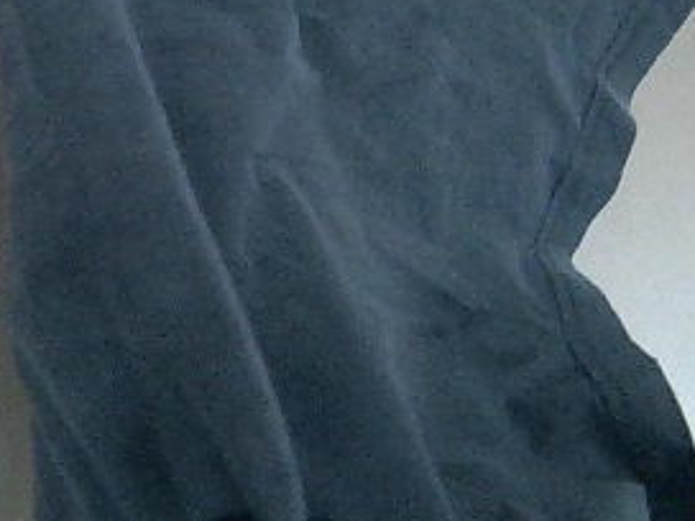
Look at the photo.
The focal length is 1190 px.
- Could you estimate how far the point at <154, 466> is from the camera?
- about 7.1 inches
- how far away is the point at <407, 164> from the camera in this shot
- about 13.5 inches
- Is the point at <261, 512> nearer than 4 inches to the camera or not?
- no
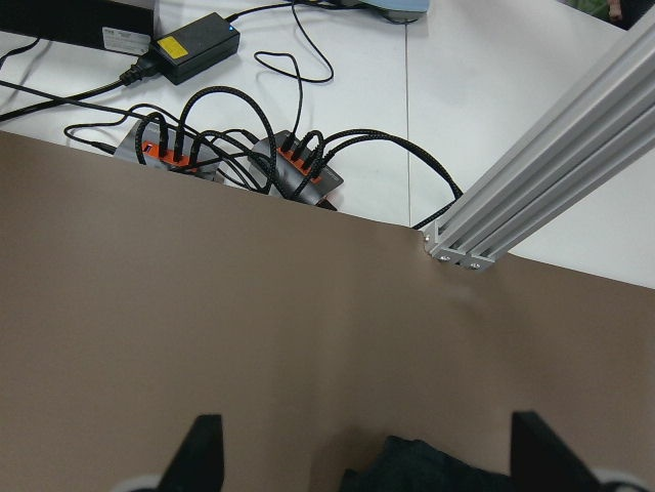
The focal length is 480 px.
- Could you estimate how far the point at <187, 409> is from the camera?
- about 12.8 inches
- how far away is the point at <303, 116> from the camera in this shot
- about 23.5 inches
- Is the point at <342, 192> nearer than 50 inches to the camera or not?
- yes
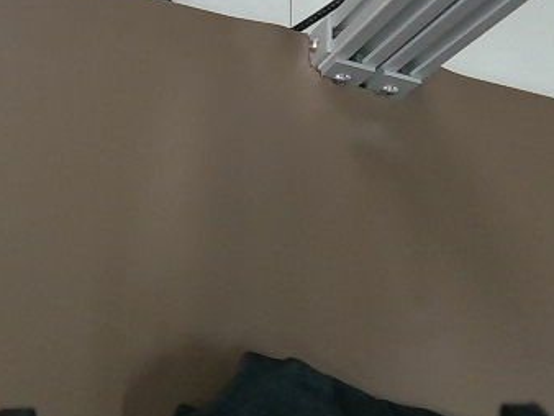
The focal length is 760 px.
- Could you estimate how far the point at <66, 298> is from the camera?
- about 13.7 inches
- how far away is the point at <125, 25> from the camera in this shot
- about 16.0 inches
- Is the point at <500, 192> nearer than 8 inches to the camera or not?
- no
